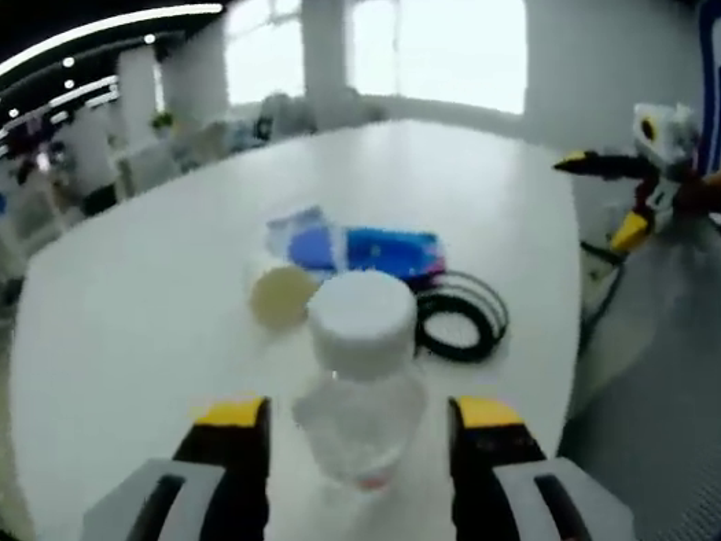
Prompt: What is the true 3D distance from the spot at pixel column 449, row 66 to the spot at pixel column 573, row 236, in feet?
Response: 7.4

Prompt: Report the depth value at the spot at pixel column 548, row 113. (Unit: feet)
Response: 5.6

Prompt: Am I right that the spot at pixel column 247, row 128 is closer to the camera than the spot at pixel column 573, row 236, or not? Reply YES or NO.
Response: NO

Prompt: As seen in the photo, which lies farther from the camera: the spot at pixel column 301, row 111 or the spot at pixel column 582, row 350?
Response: spot at pixel column 301, row 111

